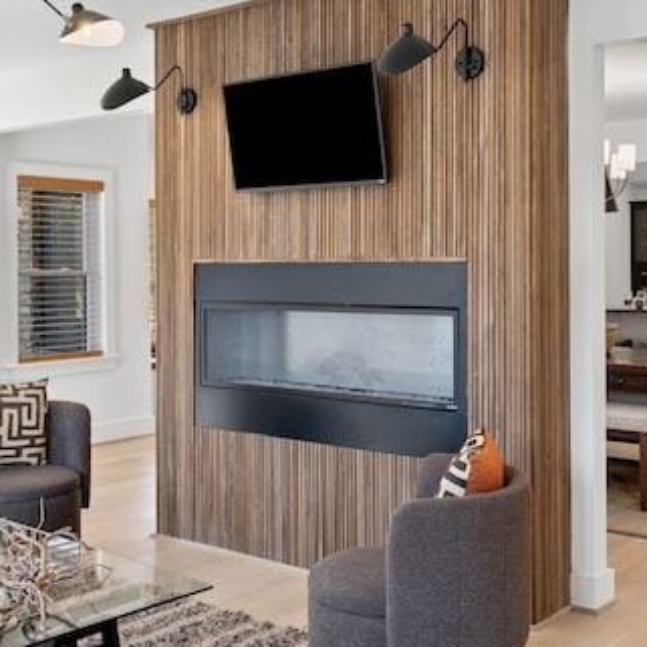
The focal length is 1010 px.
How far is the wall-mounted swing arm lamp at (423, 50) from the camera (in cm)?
351.8
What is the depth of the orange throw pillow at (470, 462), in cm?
283.4
